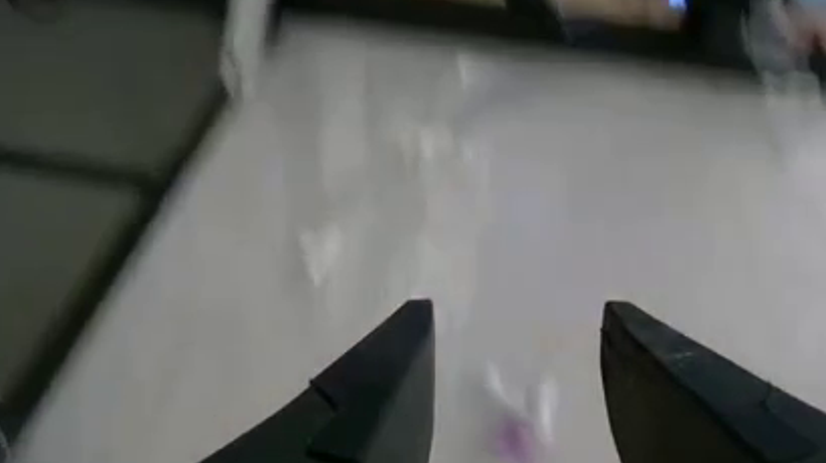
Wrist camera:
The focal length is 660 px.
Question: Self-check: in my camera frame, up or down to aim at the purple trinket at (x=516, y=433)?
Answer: down

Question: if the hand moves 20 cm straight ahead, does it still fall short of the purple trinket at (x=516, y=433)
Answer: No

